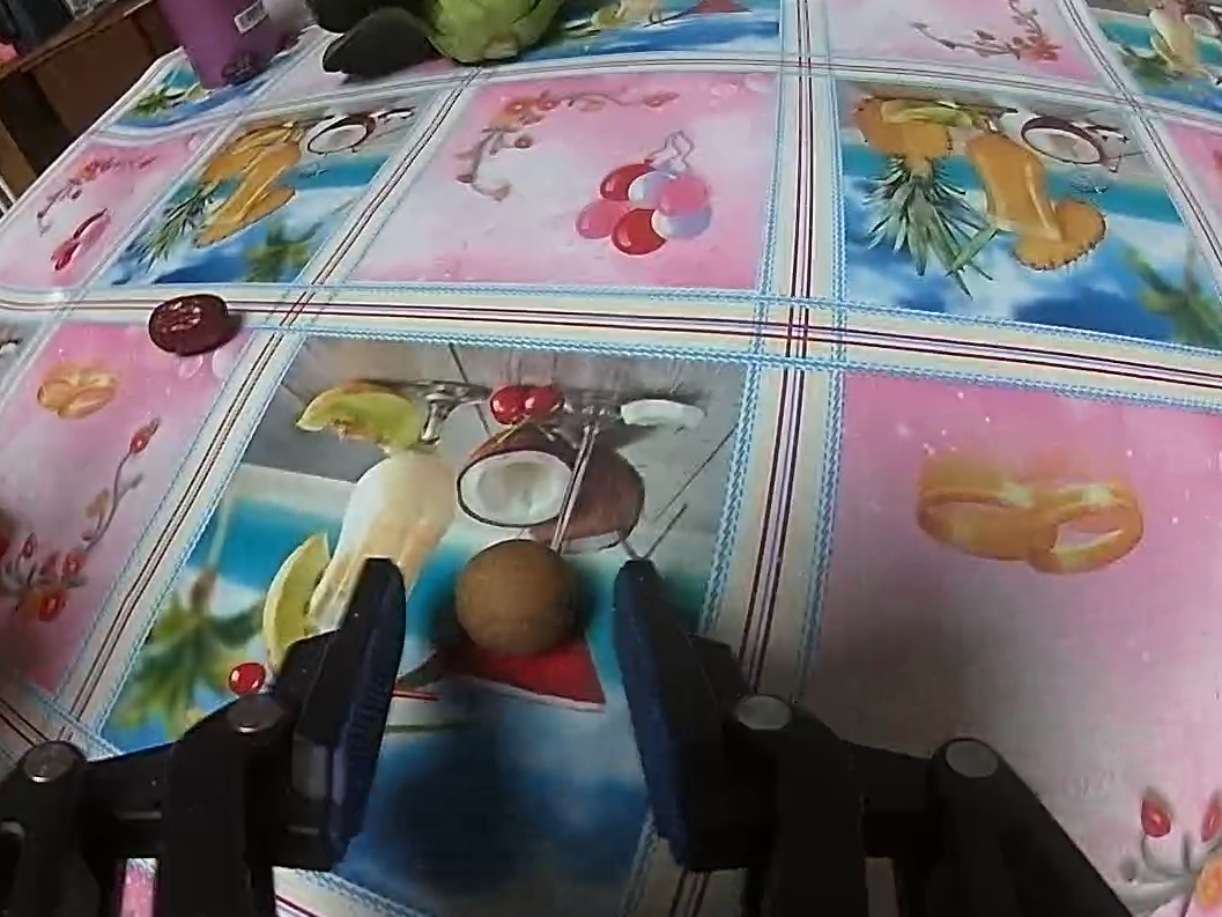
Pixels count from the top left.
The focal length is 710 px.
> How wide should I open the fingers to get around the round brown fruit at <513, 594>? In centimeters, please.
2.1 centimeters.
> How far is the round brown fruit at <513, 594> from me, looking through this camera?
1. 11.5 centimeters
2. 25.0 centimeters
1
